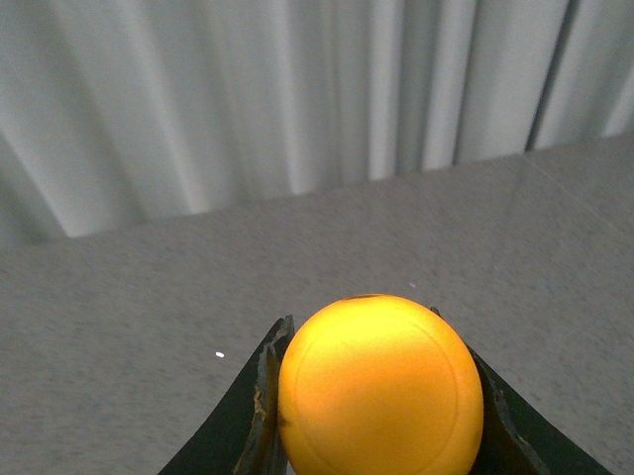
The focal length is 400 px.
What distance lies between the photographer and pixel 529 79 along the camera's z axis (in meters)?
0.52

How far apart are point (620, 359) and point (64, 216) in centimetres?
60.8

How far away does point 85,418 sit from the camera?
1.032 feet

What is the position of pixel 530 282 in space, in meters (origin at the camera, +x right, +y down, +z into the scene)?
(0.213, 0.039, 0.391)

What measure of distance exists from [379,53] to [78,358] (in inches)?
17.66

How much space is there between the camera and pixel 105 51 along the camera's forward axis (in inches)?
16.07

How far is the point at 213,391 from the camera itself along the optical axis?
32.4 centimetres

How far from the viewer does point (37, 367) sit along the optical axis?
357 millimetres

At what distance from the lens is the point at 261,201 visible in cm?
54.9

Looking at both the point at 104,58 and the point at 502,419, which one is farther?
the point at 104,58

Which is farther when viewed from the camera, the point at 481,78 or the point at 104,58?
the point at 481,78

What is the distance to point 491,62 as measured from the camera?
503 mm

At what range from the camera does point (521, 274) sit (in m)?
0.40

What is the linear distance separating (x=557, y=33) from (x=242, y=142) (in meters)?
0.42

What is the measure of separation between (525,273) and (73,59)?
522 mm

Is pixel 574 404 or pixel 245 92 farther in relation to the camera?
pixel 245 92

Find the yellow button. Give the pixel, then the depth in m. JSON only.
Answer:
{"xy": [381, 391], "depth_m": 0.071}

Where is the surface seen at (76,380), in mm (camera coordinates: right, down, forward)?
(-210, 120, 342)
